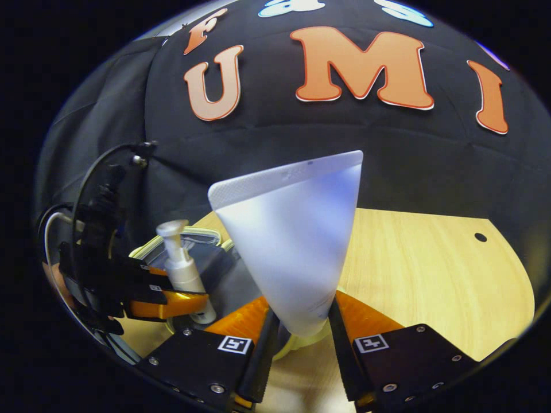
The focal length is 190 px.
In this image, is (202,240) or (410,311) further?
(202,240)

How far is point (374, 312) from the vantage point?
87mm

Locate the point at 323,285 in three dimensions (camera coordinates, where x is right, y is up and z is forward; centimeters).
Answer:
(2.5, -4.8, 8.8)

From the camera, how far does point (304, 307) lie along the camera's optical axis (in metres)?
0.09

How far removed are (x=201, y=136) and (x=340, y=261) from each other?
66.8 centimetres

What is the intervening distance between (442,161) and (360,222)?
333 millimetres

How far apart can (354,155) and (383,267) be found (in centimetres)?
38.0

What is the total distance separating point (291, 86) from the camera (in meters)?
0.39

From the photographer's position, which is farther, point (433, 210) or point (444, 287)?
point (433, 210)

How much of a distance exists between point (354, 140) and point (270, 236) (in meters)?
0.47

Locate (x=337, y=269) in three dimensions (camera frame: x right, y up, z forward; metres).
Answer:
(0.033, -0.039, 0.091)

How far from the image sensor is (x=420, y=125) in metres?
0.32

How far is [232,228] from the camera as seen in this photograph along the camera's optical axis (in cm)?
6.4

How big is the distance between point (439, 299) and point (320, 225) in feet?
1.29

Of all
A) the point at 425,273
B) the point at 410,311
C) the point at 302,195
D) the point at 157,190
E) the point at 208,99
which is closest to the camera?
the point at 302,195

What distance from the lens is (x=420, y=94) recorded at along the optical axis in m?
0.26

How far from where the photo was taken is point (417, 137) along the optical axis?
0.34 metres

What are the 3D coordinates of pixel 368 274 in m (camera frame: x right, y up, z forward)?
(0.192, -0.165, 0.331)

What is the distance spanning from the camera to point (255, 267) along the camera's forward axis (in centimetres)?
7.4

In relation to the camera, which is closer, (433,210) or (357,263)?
(357,263)

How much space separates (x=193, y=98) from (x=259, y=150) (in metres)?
0.35

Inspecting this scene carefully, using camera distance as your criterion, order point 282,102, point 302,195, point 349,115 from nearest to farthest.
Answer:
point 302,195
point 349,115
point 282,102

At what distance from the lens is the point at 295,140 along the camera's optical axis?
19.35 inches
